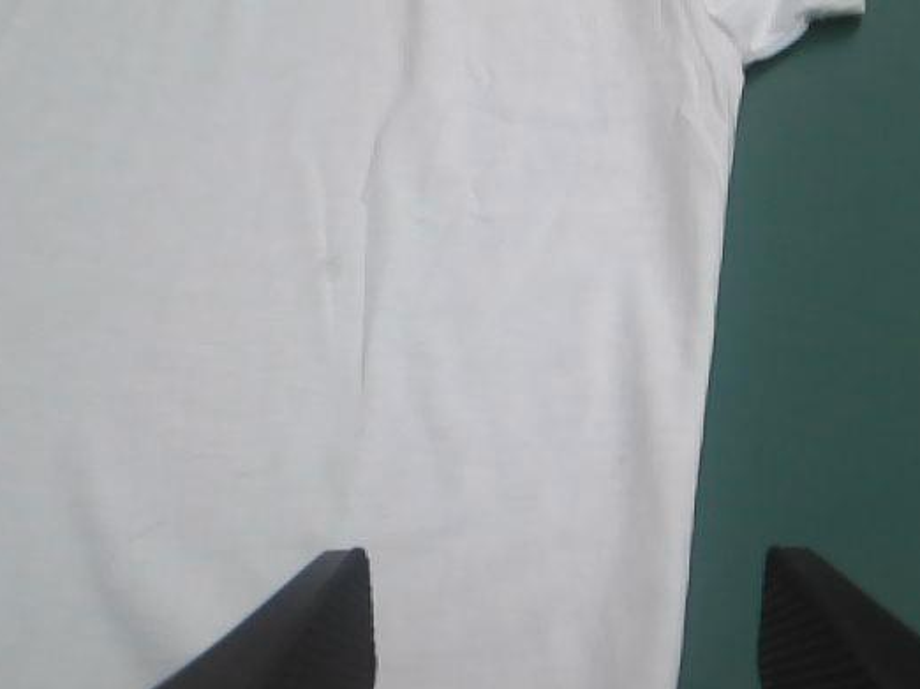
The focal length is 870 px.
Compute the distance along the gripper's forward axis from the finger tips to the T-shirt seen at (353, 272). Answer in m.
0.243 m.
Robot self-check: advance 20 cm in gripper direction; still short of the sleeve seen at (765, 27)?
Yep.
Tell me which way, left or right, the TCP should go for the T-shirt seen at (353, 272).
Left.
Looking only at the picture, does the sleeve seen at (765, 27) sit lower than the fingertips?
Nope.
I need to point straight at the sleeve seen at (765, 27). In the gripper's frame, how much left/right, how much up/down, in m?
0.094 m right; 0.083 m up.
